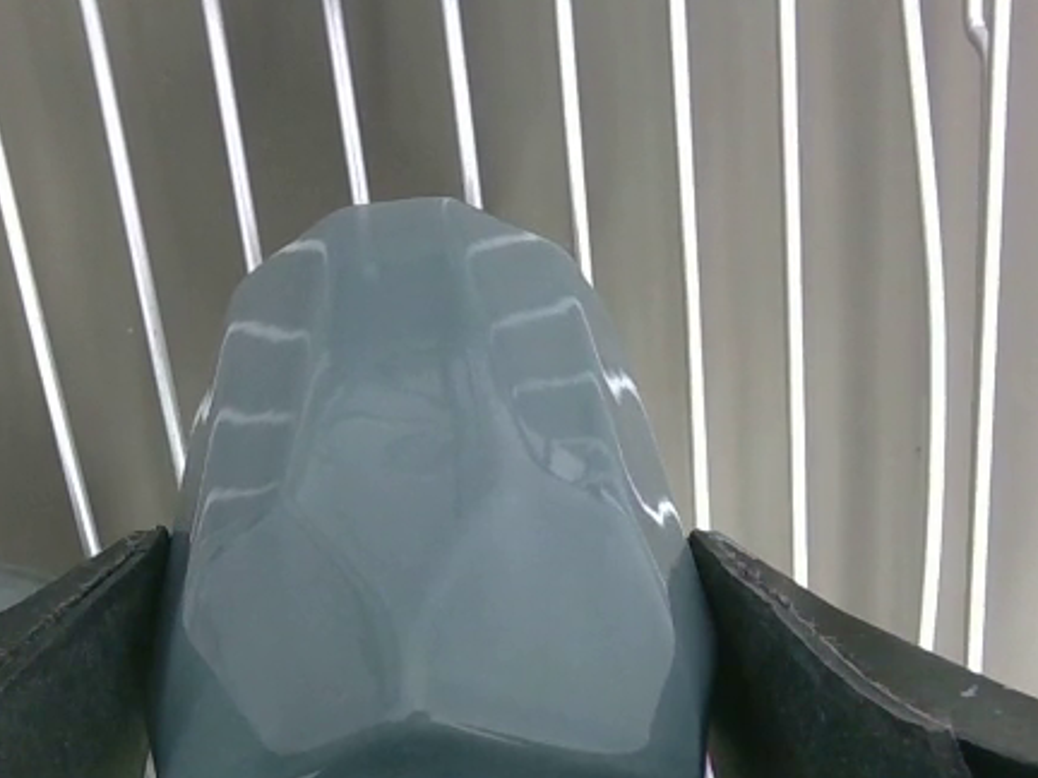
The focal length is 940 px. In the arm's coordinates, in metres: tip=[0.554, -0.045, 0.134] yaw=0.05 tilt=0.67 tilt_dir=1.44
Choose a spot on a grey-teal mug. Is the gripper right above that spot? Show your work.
Grey-teal mug: at (421, 555)
Going straight down, the gripper lands at: (429, 556)
Offset right in the image ≈ -0.007 m
Offset up in the image ≈ 0.017 m
Image right, in the arm's axes = (cos(yaw), sin(yaw)) = (cos(0.05), sin(0.05)) = (0.999, 0.050)
Image up, in the arm's axes = (-sin(yaw), cos(yaw)) = (-0.050, 0.999)
Move = offset right * image right + offset up * image up = -0.007 * (0.999, 0.050) + 0.017 * (-0.050, 0.999) = (-0.008, 0.017) m
New position = tip + move = (0.554, -0.045) + (-0.008, 0.017) = (0.546, -0.028) m
Distance to move = sqrt((-0.008)^2 + 0.017^2) = 0.019 m
Lined up (within 0.02 m)? 0.019 < 0.02, so yes
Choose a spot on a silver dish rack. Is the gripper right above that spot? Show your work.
Silver dish rack: at (3, 222)
Going straight down, the gripper lands at: (429, 556)
Offset right in the image ≈ -0.091 m
Offset up in the image ≈ 0.054 m
Image right, in the arm's axes = (cos(yaw), sin(yaw)) = (cos(0.05), sin(0.05)) = (0.999, 0.050)
Image up, in the arm's axes = (-sin(yaw), cos(yaw)) = (-0.050, 0.999)
Move = offset right * image right + offset up * image up = -0.091 * (0.999, 0.050) + 0.054 * (-0.050, 0.999) = (-0.094, 0.049) m
New position = tip + move = (0.554, -0.045) + (-0.094, 0.049) = (0.460, 0.004) m
Distance to move = sqrt((-0.094)^2 + 0.049^2) = 0.106 m
Lined up (within 0.02 m)? 0.106 >= 0.02, so no
